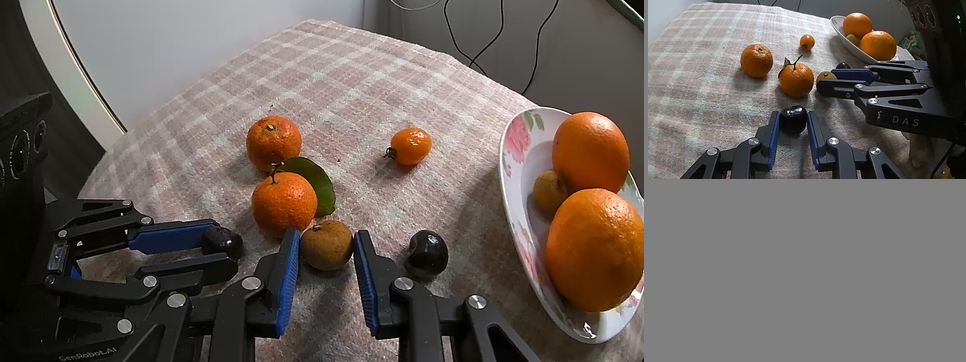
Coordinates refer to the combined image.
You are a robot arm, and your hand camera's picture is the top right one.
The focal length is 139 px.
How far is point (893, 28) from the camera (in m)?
0.69
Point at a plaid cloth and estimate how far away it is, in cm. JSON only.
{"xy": [684, 69], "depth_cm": 13.3}
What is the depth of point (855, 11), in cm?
61.3
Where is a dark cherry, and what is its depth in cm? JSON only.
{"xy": [793, 119], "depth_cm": 11.3}
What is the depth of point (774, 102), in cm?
14.0
